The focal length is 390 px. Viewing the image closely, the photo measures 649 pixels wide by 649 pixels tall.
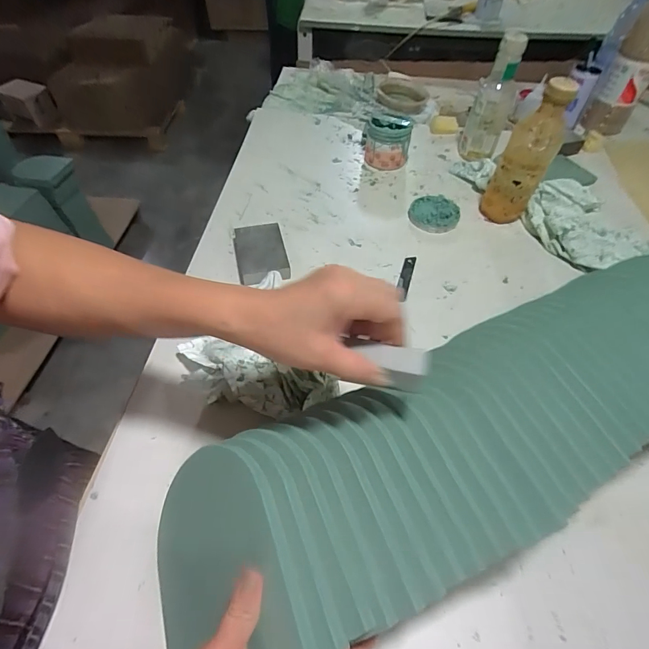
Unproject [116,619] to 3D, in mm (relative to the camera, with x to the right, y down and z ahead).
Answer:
(-175, 248, 325)

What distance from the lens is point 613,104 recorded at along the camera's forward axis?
33.86 inches

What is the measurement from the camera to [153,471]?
409 mm

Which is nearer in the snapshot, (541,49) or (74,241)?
(74,241)

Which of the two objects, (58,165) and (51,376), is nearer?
(58,165)

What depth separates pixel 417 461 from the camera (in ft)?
1.03

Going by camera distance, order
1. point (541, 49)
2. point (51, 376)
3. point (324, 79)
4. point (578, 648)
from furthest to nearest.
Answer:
point (51, 376)
point (541, 49)
point (324, 79)
point (578, 648)

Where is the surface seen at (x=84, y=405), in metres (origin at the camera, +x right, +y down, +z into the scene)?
(-0.990, 0.335, 1.591)

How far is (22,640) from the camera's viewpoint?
10.93 inches

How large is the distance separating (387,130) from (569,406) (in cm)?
56.8

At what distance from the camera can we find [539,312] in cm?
41.5

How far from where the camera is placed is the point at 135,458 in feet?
1.35

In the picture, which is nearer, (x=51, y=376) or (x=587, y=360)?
(x=587, y=360)

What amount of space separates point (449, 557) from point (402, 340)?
157mm

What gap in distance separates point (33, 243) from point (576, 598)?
54.8 cm

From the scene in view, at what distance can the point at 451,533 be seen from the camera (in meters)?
0.28

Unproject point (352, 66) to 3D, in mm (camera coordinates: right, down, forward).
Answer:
(75, -690, 1030)

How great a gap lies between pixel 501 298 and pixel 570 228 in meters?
0.16

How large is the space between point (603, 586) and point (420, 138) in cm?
78.8

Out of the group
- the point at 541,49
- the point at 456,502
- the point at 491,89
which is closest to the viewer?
the point at 456,502

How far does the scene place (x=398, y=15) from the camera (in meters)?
1.27

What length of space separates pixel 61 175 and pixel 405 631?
5.269 feet

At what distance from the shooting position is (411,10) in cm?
142.4
